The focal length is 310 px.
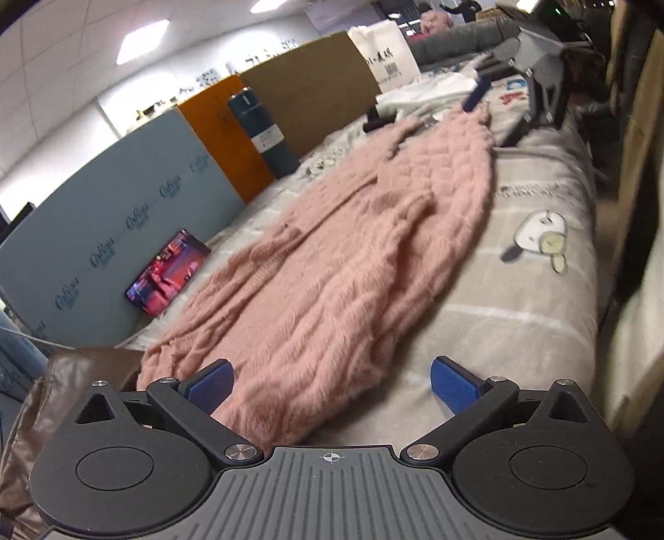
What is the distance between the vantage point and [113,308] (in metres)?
0.383

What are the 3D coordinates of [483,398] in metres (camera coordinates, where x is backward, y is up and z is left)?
(-0.081, -0.034, -0.045)

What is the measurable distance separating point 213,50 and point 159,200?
474.8 centimetres

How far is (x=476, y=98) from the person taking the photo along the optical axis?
304 mm

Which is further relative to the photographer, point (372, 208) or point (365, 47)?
point (365, 47)

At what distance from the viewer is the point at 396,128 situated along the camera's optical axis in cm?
45.4

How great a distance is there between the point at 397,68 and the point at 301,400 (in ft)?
3.645

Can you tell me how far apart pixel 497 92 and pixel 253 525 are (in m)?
0.605

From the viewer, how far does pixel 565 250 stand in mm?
146

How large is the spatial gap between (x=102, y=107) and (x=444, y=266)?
175.22 inches

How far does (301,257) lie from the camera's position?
11.30 inches

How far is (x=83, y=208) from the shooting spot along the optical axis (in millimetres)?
345

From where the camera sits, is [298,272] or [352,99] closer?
[298,272]

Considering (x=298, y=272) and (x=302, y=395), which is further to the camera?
(x=298, y=272)

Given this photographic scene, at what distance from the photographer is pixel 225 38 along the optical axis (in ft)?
11.322

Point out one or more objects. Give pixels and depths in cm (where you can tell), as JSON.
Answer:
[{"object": "grey printed sheet", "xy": [531, 266], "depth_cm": 15.1}, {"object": "brown leather bag", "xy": [62, 386]}, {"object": "fuzzy pink knitted sweater", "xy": [345, 258]}]

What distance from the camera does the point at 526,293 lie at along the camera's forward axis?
0.465 ft

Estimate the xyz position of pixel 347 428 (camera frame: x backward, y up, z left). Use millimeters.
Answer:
(-142, -70, -6)
